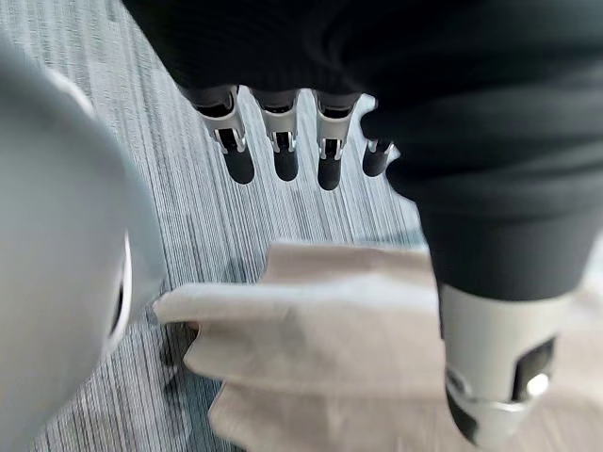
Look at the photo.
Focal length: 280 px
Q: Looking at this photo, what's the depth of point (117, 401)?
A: about 41.6 centimetres
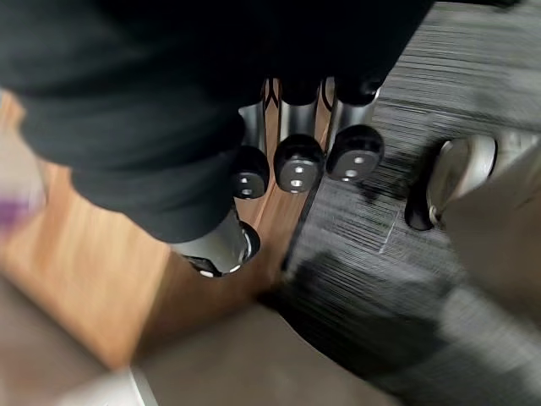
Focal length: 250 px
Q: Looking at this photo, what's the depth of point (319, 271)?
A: about 63.9 centimetres
